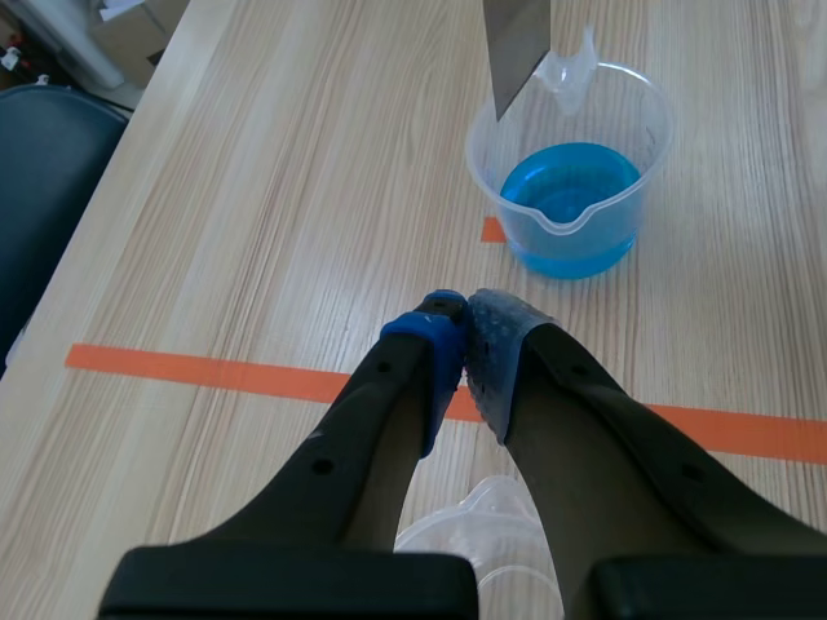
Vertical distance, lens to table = 27.5 cm.
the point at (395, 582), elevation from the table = 22.6 cm.
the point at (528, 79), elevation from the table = 8.7 cm.
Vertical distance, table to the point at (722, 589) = 21.8 cm.
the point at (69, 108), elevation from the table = 3.4 cm.
